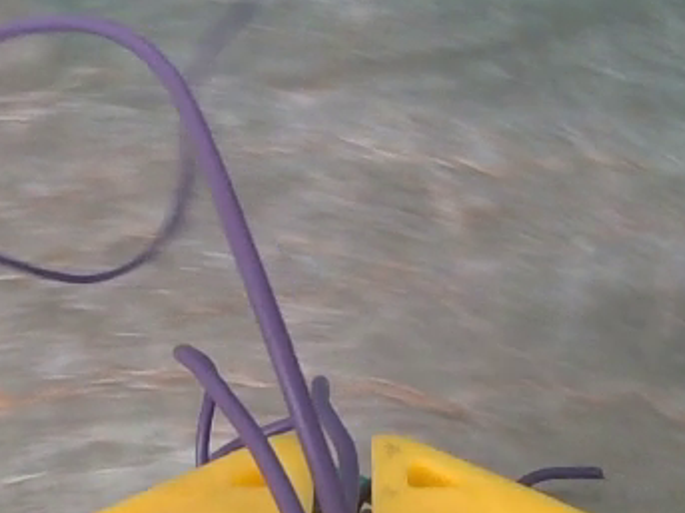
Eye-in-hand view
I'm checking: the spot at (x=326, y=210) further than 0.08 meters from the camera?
Yes
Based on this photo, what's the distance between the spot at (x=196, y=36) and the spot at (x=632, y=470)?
0.157 meters
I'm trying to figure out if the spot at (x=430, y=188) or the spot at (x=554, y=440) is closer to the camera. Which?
The spot at (x=554, y=440)
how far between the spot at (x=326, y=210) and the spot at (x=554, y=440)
0.072 meters
